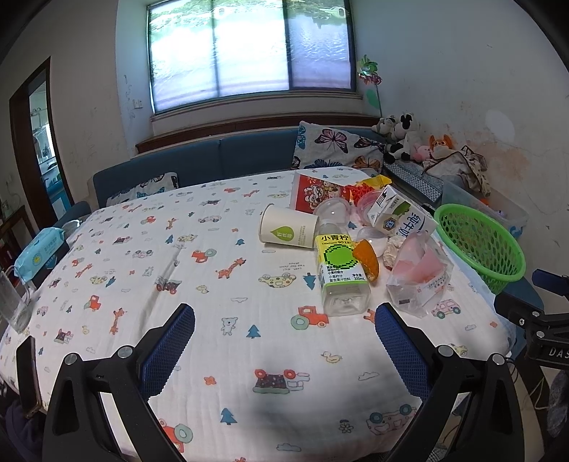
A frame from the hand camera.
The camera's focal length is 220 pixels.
Is the gap between the camera and the blue sofa near (x=218, y=163) smaller than 280 cm?
Answer: Yes.
I'd like to know the distance between the milk carton near (x=401, y=217) and the point at (x=268, y=211). Round it.
Answer: About 20 cm, straight-line.
Give me the range from the camera to the milk carton near (x=401, y=217). Round it.
Answer: Roughly 30 cm.
Which is nearest the camera out of the butterfly pillow near (x=334, y=149) and the white paper cup near (x=286, y=231)?
Answer: The white paper cup is the nearer one.
Depth of the cartoon-print tablecloth near (x=175, y=271) from the viewer? Round it.
Answer: It's 33 cm away.
So how far away from us is the point at (x=152, y=166) in this picture? Round it.
Answer: That's 127 cm.
Of the point at (x=130, y=182) and the point at (x=268, y=211), which has the smaller depth?
Answer: I'd say the point at (x=268, y=211).
i need the depth for the point at (x=268, y=386)
Round it.
Answer: Approximately 18 cm.
